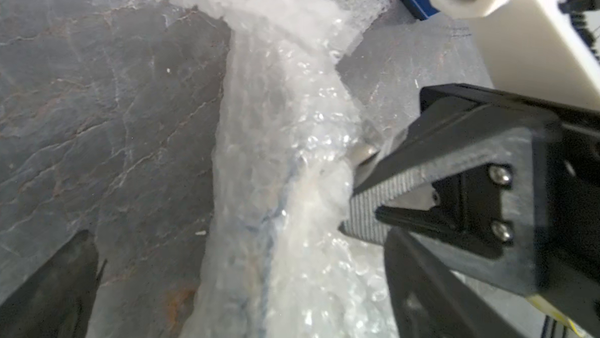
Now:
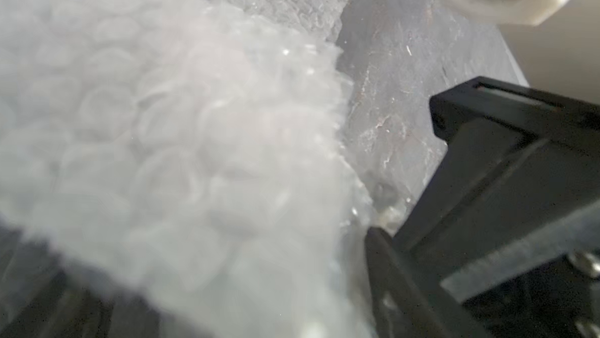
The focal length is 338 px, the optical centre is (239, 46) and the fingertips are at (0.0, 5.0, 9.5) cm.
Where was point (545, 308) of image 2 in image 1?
[475, 224]
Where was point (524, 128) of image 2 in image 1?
[478, 100]
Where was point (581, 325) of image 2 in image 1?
[494, 227]
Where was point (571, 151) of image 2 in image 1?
[503, 108]
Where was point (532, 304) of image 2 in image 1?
[467, 223]
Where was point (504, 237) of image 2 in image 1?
[447, 149]
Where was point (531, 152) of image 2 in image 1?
[478, 110]
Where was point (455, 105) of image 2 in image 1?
[436, 91]
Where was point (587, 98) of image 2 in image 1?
[525, 93]
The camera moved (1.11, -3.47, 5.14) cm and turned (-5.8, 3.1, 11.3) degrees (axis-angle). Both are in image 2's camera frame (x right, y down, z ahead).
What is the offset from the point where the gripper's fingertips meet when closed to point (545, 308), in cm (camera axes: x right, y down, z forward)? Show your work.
In image 1: (475, 224)
Lens distortion: small
Corrected for the turn = (475, 224) rotated by (5.8, -3.1, -11.3) degrees = (465, 134)
Parallax in y = 134 − 308 = -174 px
Pixels from centre = 134 − 46 = 88 px
Depth = (focal length × move down − pixels from centre × move ahead) ÷ parallax = (338 × (-3.47) − 88 × 5.14) ÷ (-174) = (-1172.86 − 452.32) ÷ (-174) = -1625.18 ÷ (-174) = 9.3 cm
Right of the camera ≈ 8.5 cm
Down from the camera ≈ 6.8 cm
From the fingertips = (right, down, depth) − fingertips = (8.5, 6.8, 9.3) − (0.0, 5.0, 9.5) = (8.5, 1.8, -0.2) cm
Would the fingertips close on that exact spot? no
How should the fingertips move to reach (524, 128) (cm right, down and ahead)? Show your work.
In image 1: (478, 100)
Lens distortion: small
Corrected for the turn = (478, 100) rotated by (5.8, -3.1, -11.3) degrees = (453, 20)
Parallax in y = 20 − 128 = -108 px
Pixels from centre = 20 − 46 = -26 px
Depth = (focal length × move down − pixels from centre × move ahead) ÷ parallax = (338 × (-3.47) − (-26) × 5.14) ÷ (-108) = (-1172.86 − (-133.64)) ÷ (-108) = -1039.22 ÷ (-108) = 9.6 cm
Right of the camera = (x − centre x) × depth ÷ focal length = (524 − 239) × 9.6 ÷ 338 = 8.1 cm
Down from the camera = (y − centre y) × depth ÷ focal length = (128 − 46) × 9.6 ÷ 338 = 2.3 cm
From the fingertips = (right, down, depth) − fingertips = (8.1, 2.3, 9.6) − (0.0, 5.0, 9.5) = (8.1, -2.7, 0.1) cm
Would the fingertips close on that exact spot? no
